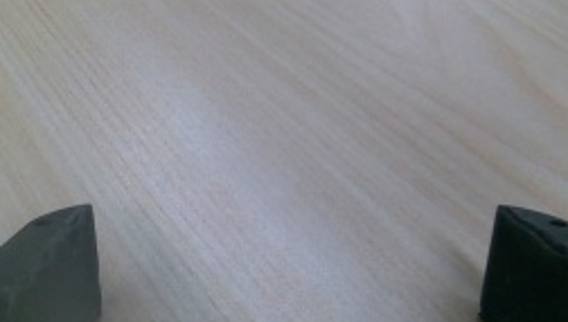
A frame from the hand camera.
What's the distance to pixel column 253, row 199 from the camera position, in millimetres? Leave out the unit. 114
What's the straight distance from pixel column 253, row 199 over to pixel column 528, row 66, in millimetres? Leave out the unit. 87
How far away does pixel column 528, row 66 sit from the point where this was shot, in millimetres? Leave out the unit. 143
